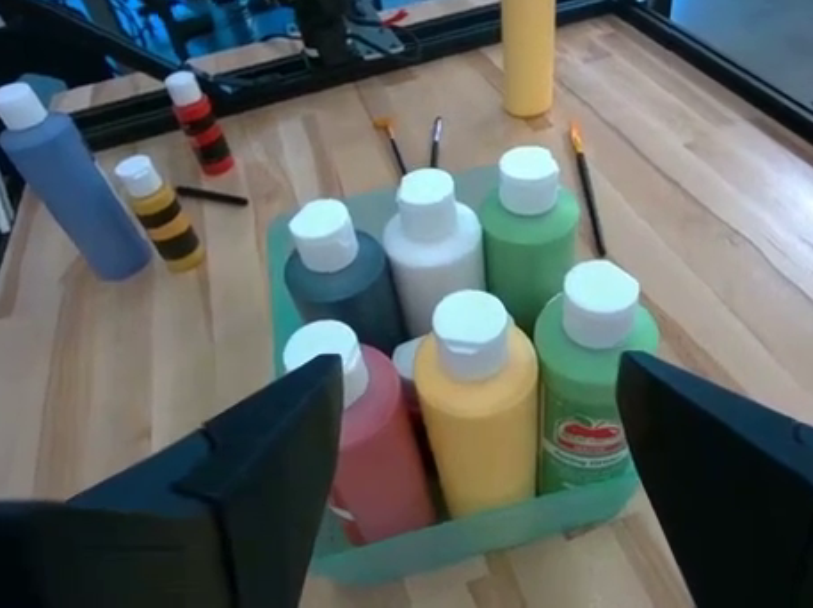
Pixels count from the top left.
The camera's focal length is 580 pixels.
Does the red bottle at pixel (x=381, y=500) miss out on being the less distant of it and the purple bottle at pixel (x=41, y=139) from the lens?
no

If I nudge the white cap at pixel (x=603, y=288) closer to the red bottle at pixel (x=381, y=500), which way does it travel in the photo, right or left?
left

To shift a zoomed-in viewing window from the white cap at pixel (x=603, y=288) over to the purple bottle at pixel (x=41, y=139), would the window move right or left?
left

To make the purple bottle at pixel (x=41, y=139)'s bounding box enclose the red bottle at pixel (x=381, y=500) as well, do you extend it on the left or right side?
right

